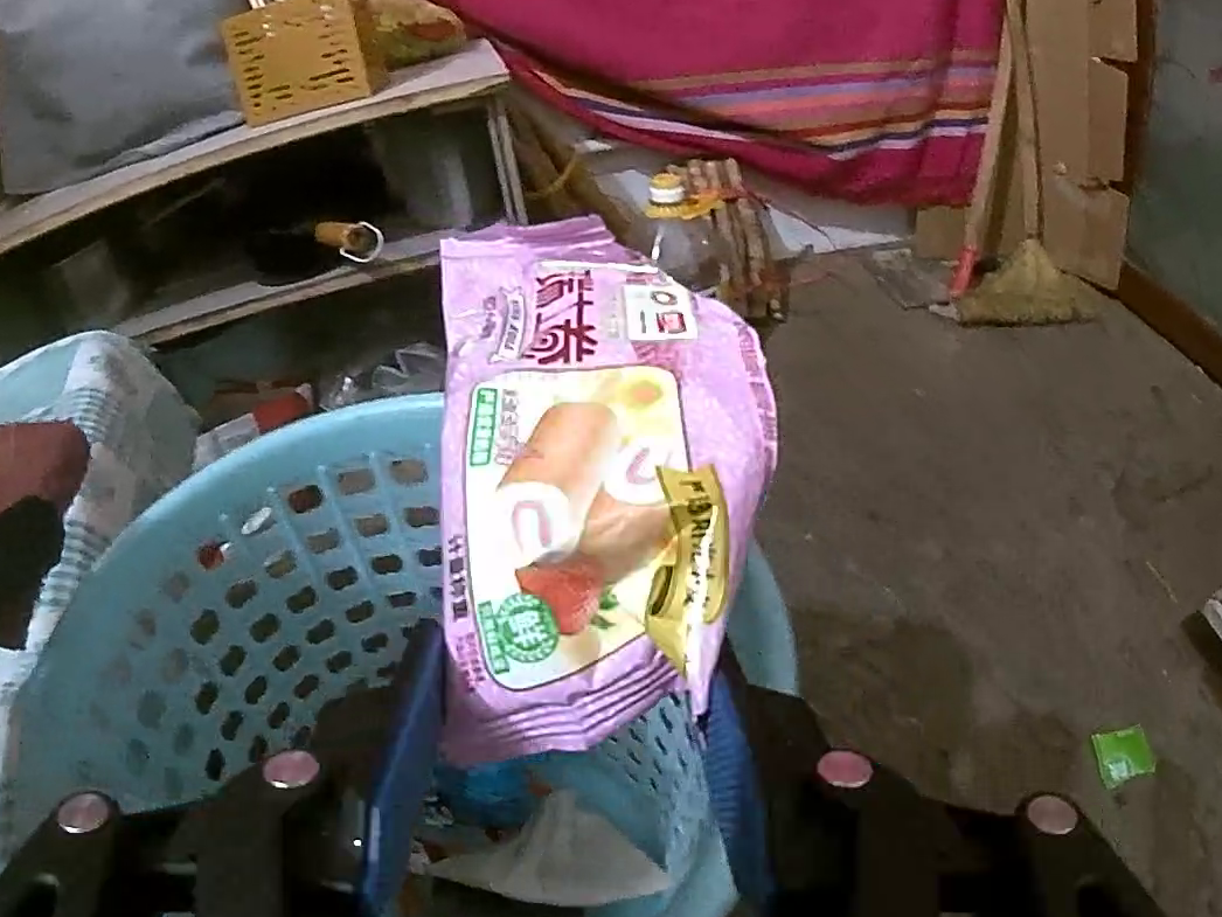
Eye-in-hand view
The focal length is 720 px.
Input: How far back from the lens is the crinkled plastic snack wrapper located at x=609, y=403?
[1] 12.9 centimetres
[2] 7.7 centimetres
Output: [1] 12.9 centimetres
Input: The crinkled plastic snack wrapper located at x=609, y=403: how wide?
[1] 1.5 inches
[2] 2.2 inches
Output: [2] 2.2 inches
